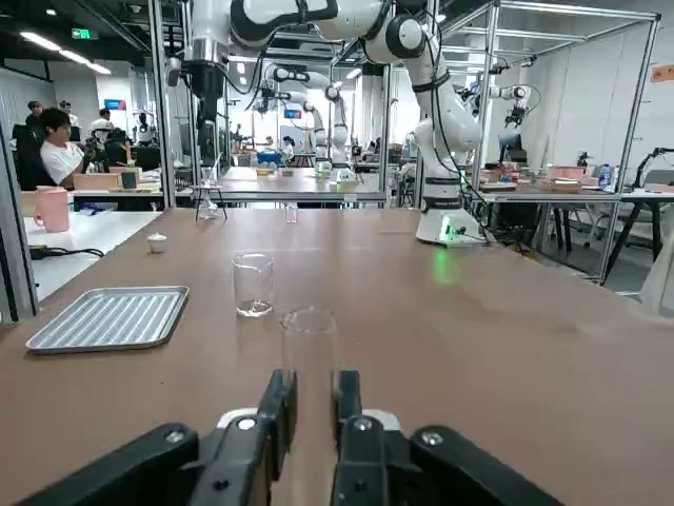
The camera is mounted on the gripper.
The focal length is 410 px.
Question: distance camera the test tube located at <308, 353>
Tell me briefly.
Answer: It's roughly 135 mm from the lens.

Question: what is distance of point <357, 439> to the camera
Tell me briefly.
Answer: Depth: 102 mm.

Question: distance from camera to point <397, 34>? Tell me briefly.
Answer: Maybe 962 mm.

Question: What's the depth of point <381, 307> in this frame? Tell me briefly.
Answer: Roughly 794 mm from the viewpoint.

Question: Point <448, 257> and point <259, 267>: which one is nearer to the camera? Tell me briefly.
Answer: The nearer one is point <259, 267>.

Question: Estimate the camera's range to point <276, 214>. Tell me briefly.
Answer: It's roughly 1757 mm from the lens.

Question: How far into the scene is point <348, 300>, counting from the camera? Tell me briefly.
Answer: Looks like 820 mm.

